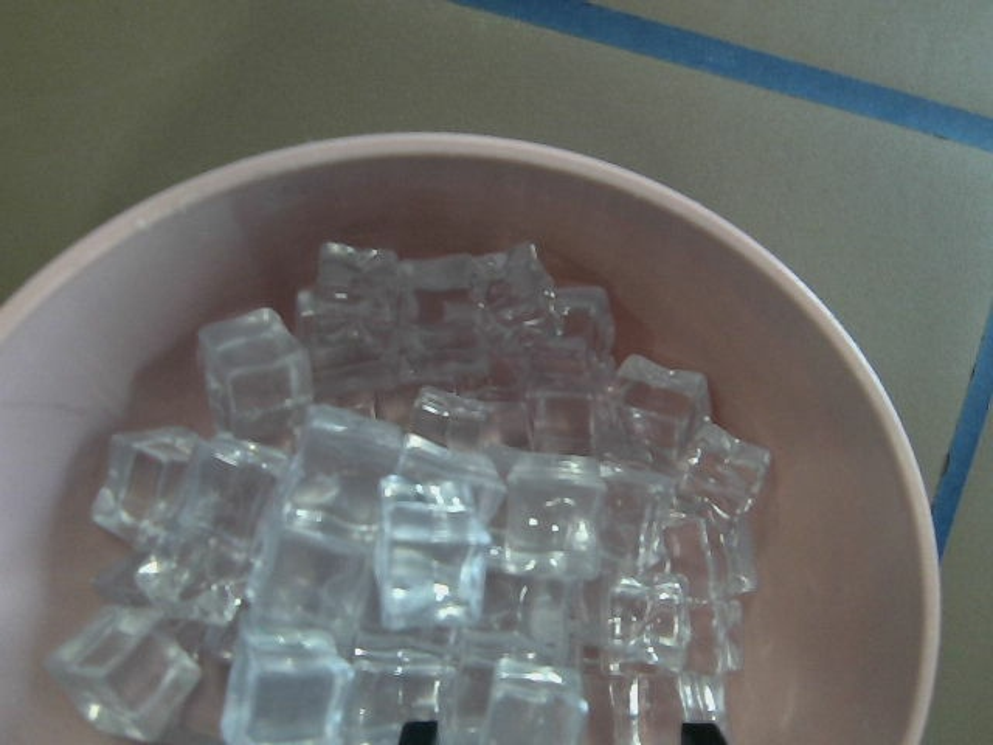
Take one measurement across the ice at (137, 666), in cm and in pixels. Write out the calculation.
Real span ≈ 2.6 cm
Edges: (83, 715), (170, 638)
Span in the image = √((170 - 83)² + (715 - 638)²) = 116 px
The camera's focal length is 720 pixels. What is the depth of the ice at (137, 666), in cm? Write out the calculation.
Depth = focal length × real span / span in the image = 720 × 2.6 / 116 = 16.1 cm
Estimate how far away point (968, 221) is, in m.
0.238
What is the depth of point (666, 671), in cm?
19.0
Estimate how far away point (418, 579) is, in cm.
16.0
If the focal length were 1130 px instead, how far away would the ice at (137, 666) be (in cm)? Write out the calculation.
Depth = focal length × real span / span in the image = 1130 × 2.6 / 116 = 25.3 cm
